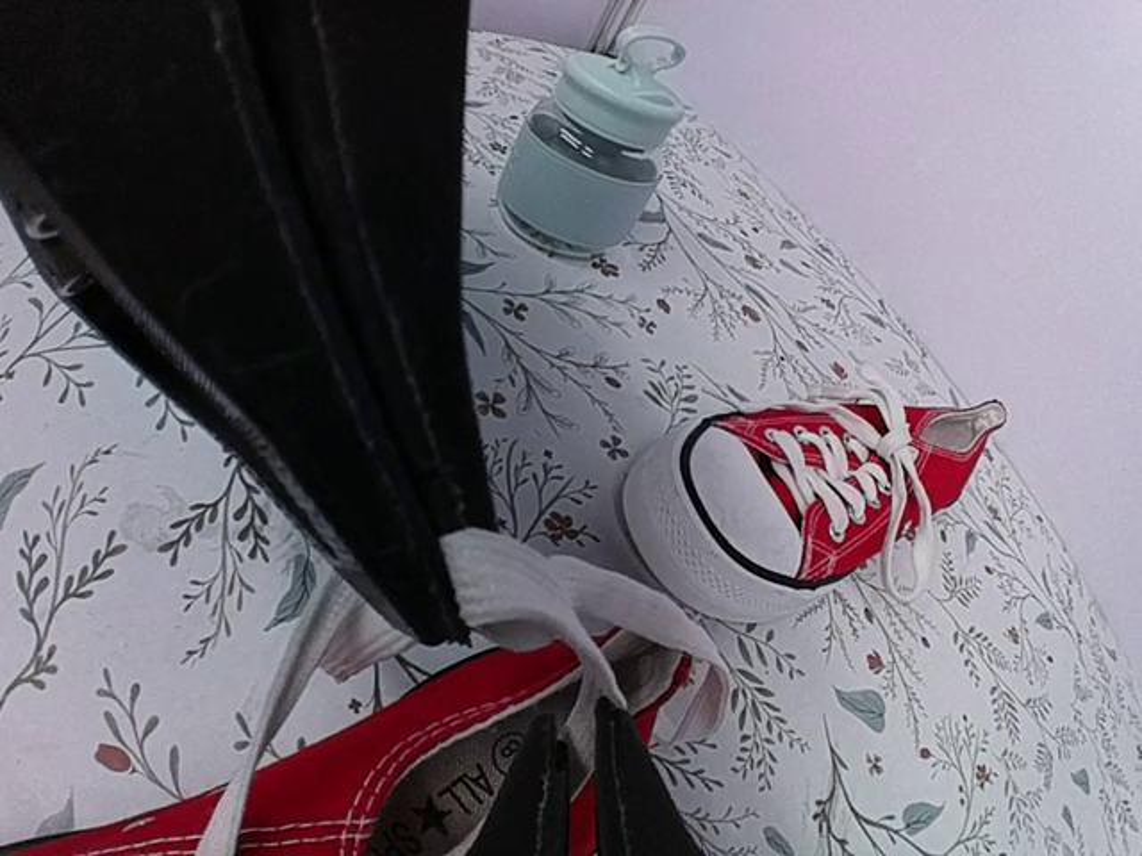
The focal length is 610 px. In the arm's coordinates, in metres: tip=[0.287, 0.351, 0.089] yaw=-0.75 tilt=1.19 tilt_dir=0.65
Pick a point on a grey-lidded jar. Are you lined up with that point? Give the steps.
Grey-lidded jar: at (580, 177)
Where the gripper would land if lowered straight down: (482, 778)
Offset right in the image ≈ 0.015 m
Offset up in the image ≈ 0.256 m
Image right, in the arm's axes = (cos(yaw), sin(yaw)) = (cos(-0.75), sin(-0.75)) = (0.732, -0.682)
Image up, in the arm's axes = (-sin(yaw), cos(yaw)) = (0.682, 0.732)
Move = offset right × image right + offset up × image up = 0.015 × (0.732, -0.682) + 0.256 × (0.682, 0.732) = (0.186, 0.177) m
Goal = tip + move = (0.287, 0.351) + (0.186, 0.177) = (0.473, 0.528) m
Distance to move = √(0.186² + 0.177²) = 0.257 m
Lined up (within 0.02 m)? 0.257 ≥ 0.02, so no
